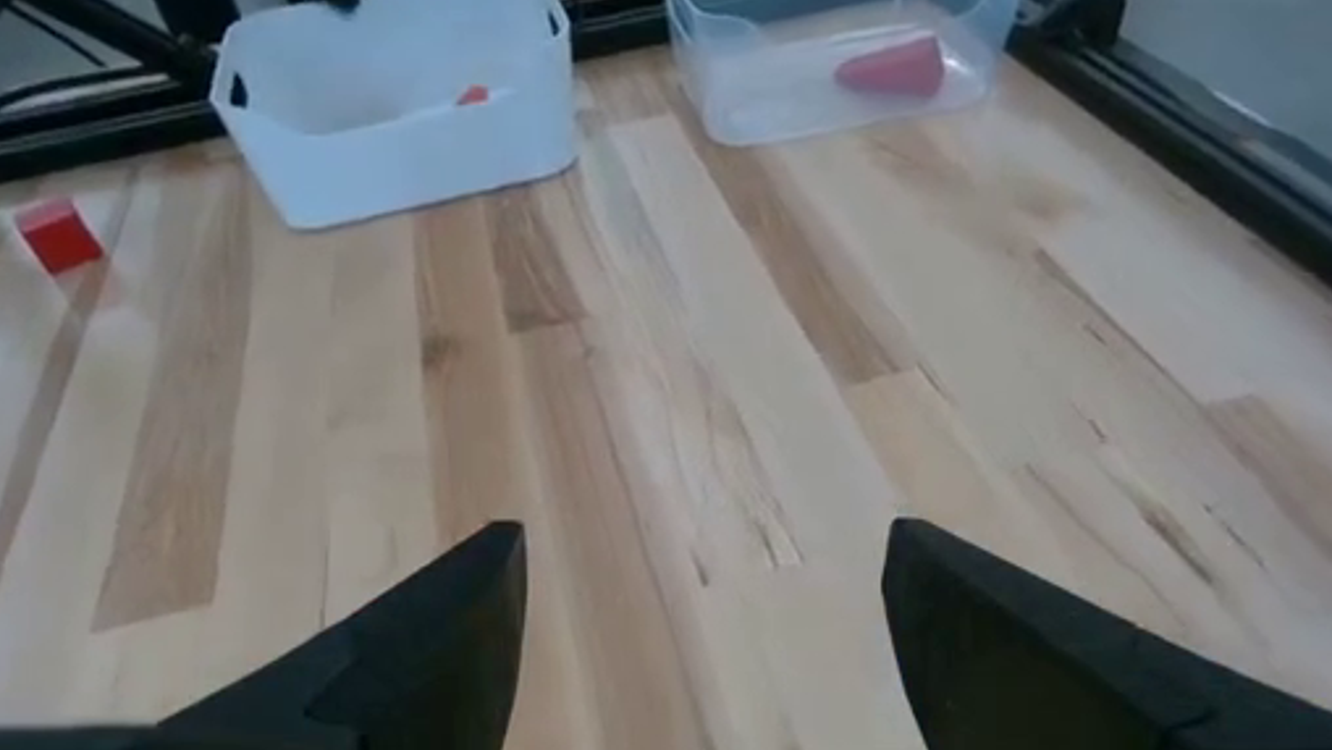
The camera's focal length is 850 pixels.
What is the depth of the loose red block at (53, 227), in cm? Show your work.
Physical size ≈ 4.1 cm
Edges: (38, 203), (77, 265)
Size in the image = √((77 - 38)² + (265 - 203)²) = 73 px
Distance from the camera = focal length · physical size / size in the image = 850 · 4.1 / 73 = 47.7 cm
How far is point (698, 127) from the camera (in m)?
0.538
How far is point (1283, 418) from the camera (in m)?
0.331
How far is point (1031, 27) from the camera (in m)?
0.538
